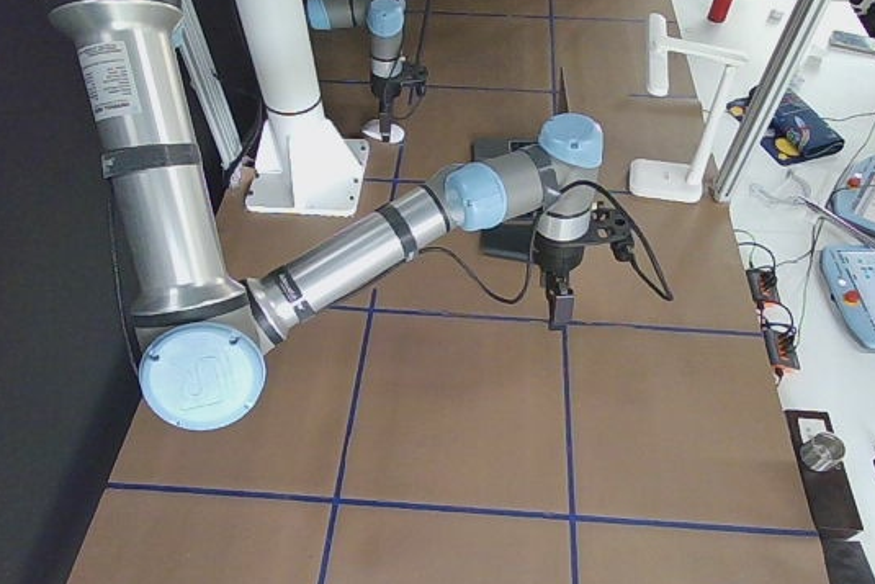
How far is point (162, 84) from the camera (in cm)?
56.7
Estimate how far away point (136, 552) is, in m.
0.979
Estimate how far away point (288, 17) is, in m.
1.118
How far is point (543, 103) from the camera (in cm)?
167.4
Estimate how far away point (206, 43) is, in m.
1.220
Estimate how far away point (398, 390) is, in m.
1.149
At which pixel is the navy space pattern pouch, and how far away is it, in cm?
(794, 131), 172.3 cm
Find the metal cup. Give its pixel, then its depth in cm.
(823, 450), 108.7 cm
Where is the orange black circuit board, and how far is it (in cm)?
(762, 282), 138.0 cm
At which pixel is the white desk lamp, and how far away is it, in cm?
(645, 177), 145.8 cm
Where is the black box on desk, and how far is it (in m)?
(821, 452), 1.082 m
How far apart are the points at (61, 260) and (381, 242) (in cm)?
58.8
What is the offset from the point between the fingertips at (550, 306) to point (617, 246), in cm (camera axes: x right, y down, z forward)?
6.9, -7.7, -13.7
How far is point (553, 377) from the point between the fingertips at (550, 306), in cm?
23.7
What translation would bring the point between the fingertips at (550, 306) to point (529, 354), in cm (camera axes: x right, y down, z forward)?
-0.4, 8.4, 22.8
